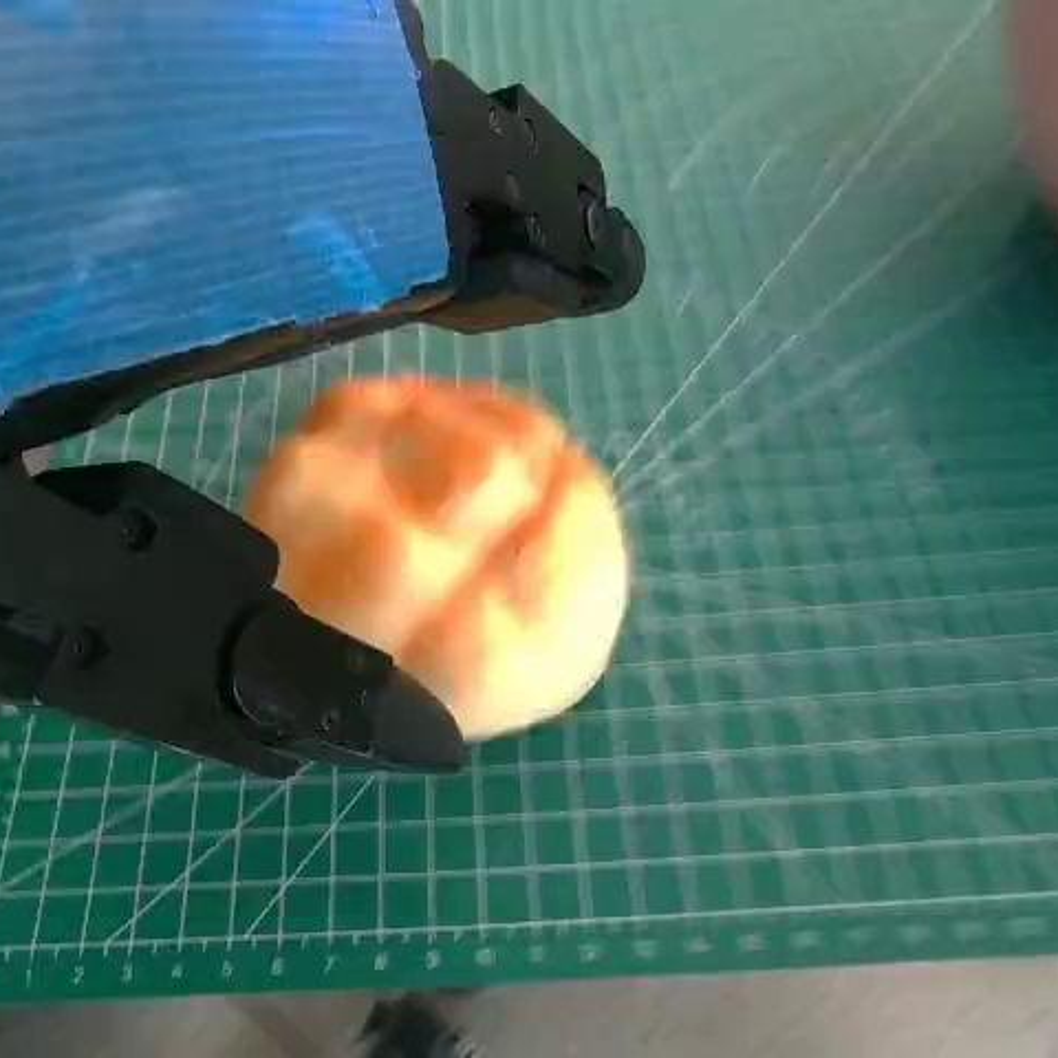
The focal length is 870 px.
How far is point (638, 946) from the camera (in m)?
0.15
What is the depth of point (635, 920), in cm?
15.4
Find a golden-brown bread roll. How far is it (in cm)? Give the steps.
Pixel: (444, 527)
Edge pixels: (310, 417), (610, 656)
Size in pixels = sqrt((610 - 310)^2 + (656 - 417)^2) = 384 px
True size ≈ 6.9 cm
Depth = focal length * true size / size in pixels = 870 * 6.9 / 384 = 15.6 cm
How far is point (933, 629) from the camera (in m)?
0.18
